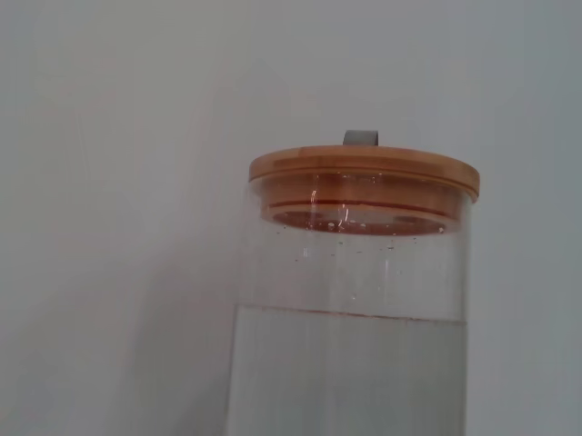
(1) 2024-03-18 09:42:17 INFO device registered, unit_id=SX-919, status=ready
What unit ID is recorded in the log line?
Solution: The unit ID recorded is SX-919.
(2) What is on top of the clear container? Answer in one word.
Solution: Lid
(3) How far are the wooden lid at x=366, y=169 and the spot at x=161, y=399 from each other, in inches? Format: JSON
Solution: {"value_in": 9.2}
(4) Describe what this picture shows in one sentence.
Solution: A clear cylindrical container partly filled with clear liquid and topped with an orange-brown lid stands against a plain pale background.
